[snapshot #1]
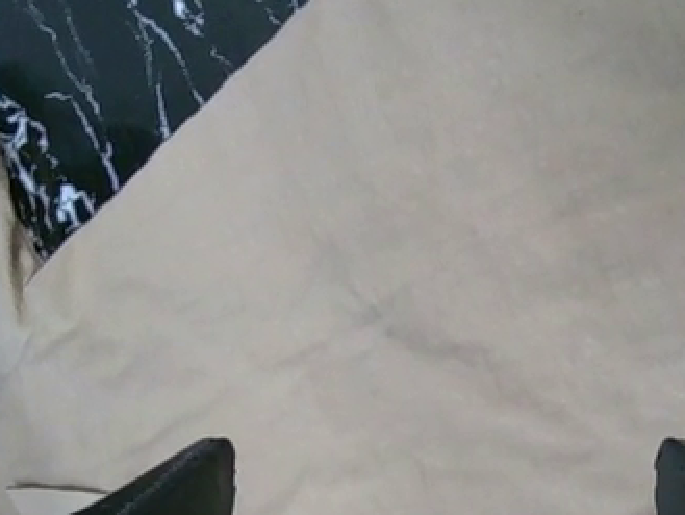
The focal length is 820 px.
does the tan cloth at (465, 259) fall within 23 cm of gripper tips yes
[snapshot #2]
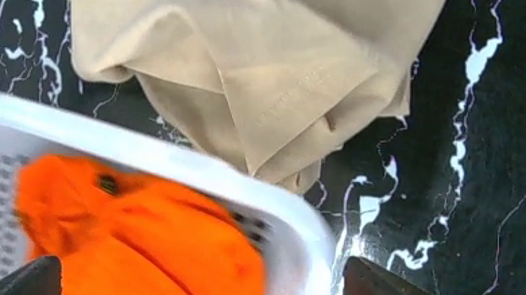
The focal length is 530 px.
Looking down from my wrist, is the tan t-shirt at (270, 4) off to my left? no
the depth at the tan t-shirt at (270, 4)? I'd estimate 27.6 cm.
